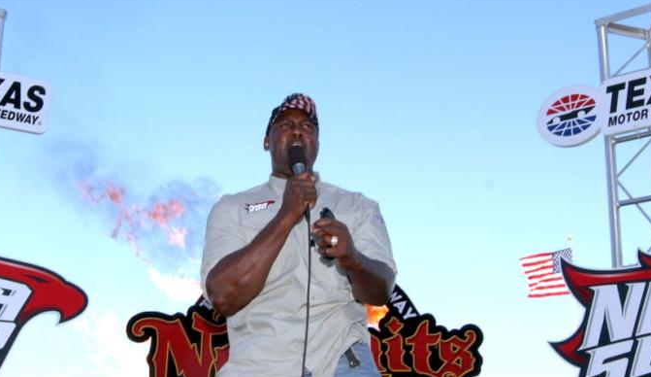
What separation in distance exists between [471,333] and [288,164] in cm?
717

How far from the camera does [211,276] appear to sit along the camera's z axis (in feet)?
8.85

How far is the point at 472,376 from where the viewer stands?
966 cm

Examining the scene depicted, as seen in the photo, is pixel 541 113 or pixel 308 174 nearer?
pixel 308 174

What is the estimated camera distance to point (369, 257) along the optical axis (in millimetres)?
2817

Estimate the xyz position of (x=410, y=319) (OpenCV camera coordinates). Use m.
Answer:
(0.90, 1.37, 9.80)

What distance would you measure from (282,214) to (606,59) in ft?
27.0

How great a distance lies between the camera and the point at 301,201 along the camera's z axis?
2.66 metres

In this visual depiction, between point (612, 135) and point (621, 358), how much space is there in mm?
2301

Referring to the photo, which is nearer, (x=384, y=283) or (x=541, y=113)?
(x=384, y=283)

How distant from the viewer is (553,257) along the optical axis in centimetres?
1479

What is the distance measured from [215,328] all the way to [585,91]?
4692 millimetres

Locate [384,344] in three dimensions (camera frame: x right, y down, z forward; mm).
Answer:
(617, 1626, 9705)

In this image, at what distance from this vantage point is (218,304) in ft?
8.80

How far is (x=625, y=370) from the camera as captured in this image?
9371 millimetres

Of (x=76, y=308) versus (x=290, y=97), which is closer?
(x=290, y=97)

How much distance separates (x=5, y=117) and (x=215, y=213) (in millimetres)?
7323

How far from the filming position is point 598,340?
31.6 feet

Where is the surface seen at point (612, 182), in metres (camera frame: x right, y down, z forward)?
(2.96, -0.06, 9.74)

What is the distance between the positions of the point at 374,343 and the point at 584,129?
3.22 meters

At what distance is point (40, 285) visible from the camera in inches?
383
